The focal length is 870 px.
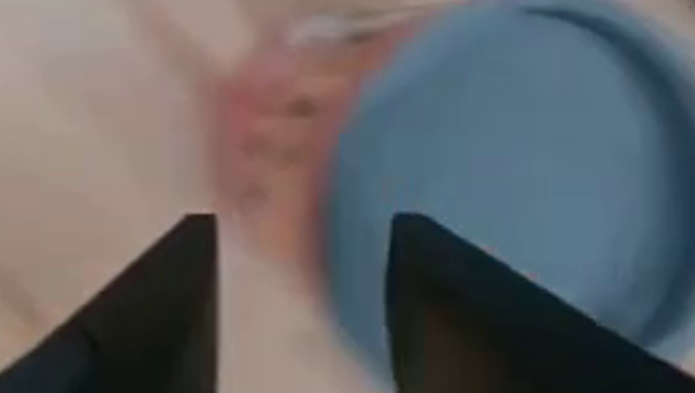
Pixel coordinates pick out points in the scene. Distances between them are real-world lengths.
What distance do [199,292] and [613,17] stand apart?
0.076 meters

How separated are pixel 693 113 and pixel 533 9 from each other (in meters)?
0.030

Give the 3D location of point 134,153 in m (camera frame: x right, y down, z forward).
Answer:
(-0.048, -0.010, 0.191)

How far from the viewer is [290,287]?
0.675ft

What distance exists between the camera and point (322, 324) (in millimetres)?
210

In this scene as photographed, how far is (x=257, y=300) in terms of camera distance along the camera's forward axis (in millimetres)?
204

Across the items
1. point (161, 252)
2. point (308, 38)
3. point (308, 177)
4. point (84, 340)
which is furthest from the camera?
point (308, 38)

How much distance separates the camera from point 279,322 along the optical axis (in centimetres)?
20.6

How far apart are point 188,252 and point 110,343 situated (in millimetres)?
22

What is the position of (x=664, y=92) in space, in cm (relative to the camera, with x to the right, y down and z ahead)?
(4.5, -1.5, 13.2)

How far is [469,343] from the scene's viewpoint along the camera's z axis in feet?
0.267

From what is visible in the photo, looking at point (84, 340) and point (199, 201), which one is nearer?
point (84, 340)

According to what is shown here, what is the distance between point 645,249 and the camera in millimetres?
136

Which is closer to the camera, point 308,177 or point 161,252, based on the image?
point 161,252

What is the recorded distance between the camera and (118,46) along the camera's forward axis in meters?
0.186

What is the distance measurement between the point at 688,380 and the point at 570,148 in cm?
6.1

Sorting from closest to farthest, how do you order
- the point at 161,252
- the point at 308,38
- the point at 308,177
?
the point at 161,252, the point at 308,177, the point at 308,38

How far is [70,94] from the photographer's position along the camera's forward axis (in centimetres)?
18.4

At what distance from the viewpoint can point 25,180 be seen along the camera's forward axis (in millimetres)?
184

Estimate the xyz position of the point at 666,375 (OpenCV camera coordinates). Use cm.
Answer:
(2.4, 1.3, 7.2)

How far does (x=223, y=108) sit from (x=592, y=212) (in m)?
0.092

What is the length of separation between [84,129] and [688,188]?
0.120 m
